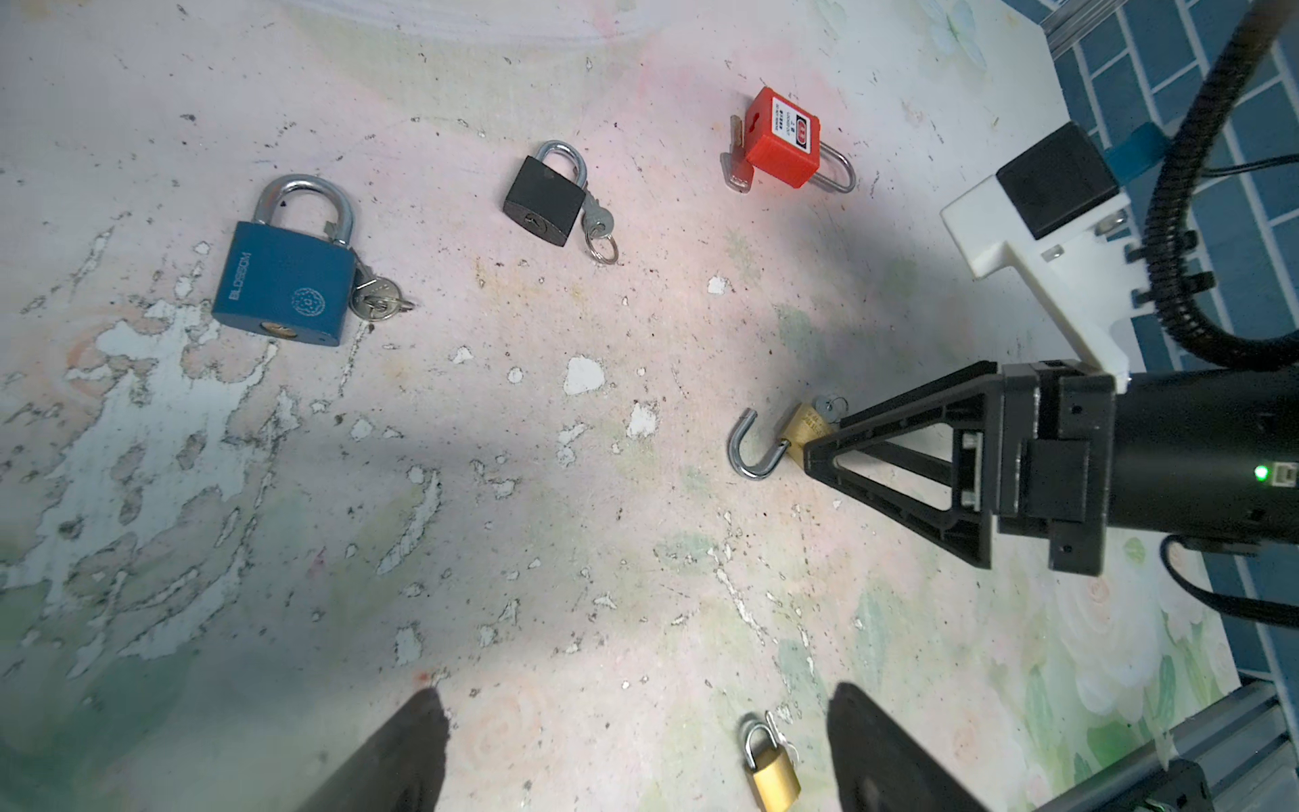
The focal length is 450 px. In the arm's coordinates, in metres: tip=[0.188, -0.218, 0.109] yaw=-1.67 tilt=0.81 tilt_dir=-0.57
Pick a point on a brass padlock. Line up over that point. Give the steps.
Brass padlock: pixel (773, 776)
Spot straight below the gripper: (517, 637)
Gap right in the image ≈ 0.116 m
Gap up in the image ≈ -0.061 m
Image right, in the arm's axes = (cos(yaw), sin(yaw)) = (cos(-1.67), sin(-1.67)) = (-0.099, -0.995)
Image up, in the arm's axes = (-sin(yaw), cos(yaw)) = (0.995, -0.099)
Move = gap right × image right + gap up × image up = 0.116 × (-0.099, -0.995) + (-0.061) × (0.995, -0.099) = (-0.072, -0.109) m
Target = tip + move = (0.188, -0.218) + (-0.072, -0.109) = (0.116, -0.327) m
Length of the move = √((-0.072)² + (-0.109)²) = 0.131 m
Lined up before the move (within 0.02 m)? 0.131 ≥ 0.02, so no
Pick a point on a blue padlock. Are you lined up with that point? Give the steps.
Blue padlock: pixel (291, 275)
Spot straight below the gripper: (517, 637)
Gap right in the image ≈ -0.090 m
Gap up in the image ≈ 0.122 m
Image right, in the arm's axes = (cos(yaw), sin(yaw)) = (cos(-1.67), sin(-1.67)) = (-0.099, -0.995)
Image up, in the arm's axes = (-sin(yaw), cos(yaw)) = (0.995, -0.099)
Move = gap right × image right + gap up × image up = -0.090 × (-0.099, -0.995) + 0.122 × (0.995, -0.099) = (0.130, 0.077) m
Target = tip + move = (0.188, -0.218) + (0.130, 0.077) = (0.318, -0.141) m
Length of the move = √(0.130² + 0.077²) = 0.151 m
Lined up (within 0.02 m)? 0.151 ≥ 0.02, so no
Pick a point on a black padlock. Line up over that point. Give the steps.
Black padlock: pixel (543, 201)
Spot straight below the gripper: (517, 637)
Gap right in the image ≈ -0.001 m
Gap up in the image ≈ 0.182 m
Image right, in the arm's axes = (cos(yaw), sin(yaw)) = (cos(-1.67), sin(-1.67)) = (-0.099, -0.995)
Image up, in the arm's axes = (-sin(yaw), cos(yaw)) = (0.995, -0.099)
Move = gap right × image right + gap up × image up = -0.001 × (-0.099, -0.995) + 0.182 × (0.995, -0.099) = (0.181, -0.017) m
Target = tip + move = (0.188, -0.218) + (0.181, -0.017) = (0.369, -0.235) m
Length of the move = √(0.181² + (-0.017)²) = 0.182 m
Lined up before the move (within 0.02 m)? 0.182 ≥ 0.02, so no
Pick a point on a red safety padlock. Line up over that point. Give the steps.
Red safety padlock: pixel (778, 145)
Spot straight below the gripper: (517, 637)
Gap right in the image ≈ 0.140 m
Gap up in the image ≈ 0.260 m
Image right, in the arm's axes = (cos(yaw), sin(yaw)) = (cos(-1.67), sin(-1.67)) = (-0.099, -0.995)
Image up, in the arm's axes = (-sin(yaw), cos(yaw)) = (0.995, -0.099)
Move = gap right × image right + gap up × image up = 0.140 × (-0.099, -0.995) + 0.260 × (0.995, -0.099) = (0.245, -0.165) m
Target = tip + move = (0.188, -0.218) + (0.245, -0.165) = (0.433, -0.383) m
Length of the move = √(0.245² + (-0.165)²) = 0.295 m
Lined up before the move (within 0.02 m)? 0.295 ≥ 0.02, so no
